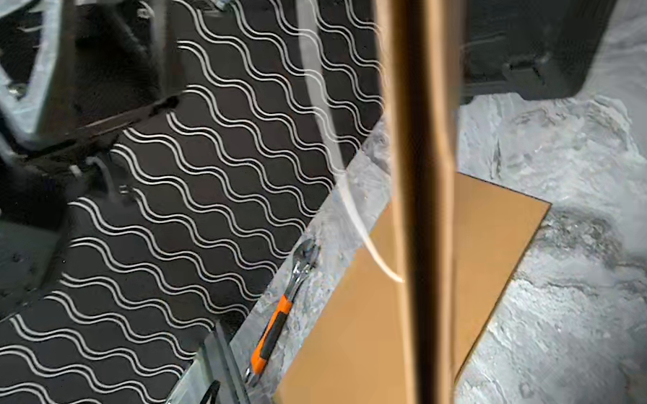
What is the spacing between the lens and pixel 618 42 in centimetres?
46.5

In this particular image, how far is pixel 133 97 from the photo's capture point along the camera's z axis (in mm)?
326

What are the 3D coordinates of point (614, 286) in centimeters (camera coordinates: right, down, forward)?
(23.4, 6.4, 35.3)

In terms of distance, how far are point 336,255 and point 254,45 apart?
1.057 ft

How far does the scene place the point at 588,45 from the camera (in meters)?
0.475

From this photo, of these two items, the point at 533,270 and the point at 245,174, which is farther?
the point at 245,174

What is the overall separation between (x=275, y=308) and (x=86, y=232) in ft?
0.899

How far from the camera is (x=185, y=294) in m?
0.836

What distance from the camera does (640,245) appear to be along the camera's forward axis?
1.147 ft

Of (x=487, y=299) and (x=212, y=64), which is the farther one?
(x=212, y=64)

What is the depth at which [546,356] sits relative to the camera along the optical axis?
0.375 m

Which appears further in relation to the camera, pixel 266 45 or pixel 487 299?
pixel 266 45

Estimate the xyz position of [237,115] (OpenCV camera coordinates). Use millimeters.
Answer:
(-122, -125, 785)

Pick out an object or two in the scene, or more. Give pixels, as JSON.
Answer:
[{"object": "bag", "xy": [420, 101]}]

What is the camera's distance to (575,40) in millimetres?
463

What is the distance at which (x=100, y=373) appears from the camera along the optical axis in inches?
32.35

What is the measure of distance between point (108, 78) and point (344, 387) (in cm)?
37.8

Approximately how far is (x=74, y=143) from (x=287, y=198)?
51.9 cm
